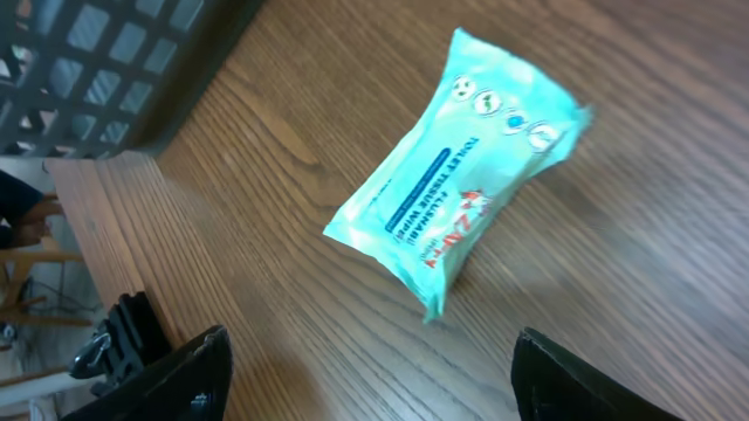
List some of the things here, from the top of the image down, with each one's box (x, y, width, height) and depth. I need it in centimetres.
gray plastic basket: [0, 0, 260, 158], 23.0 cm
light blue tissue packet: [324, 28, 267, 294], 17.2 cm

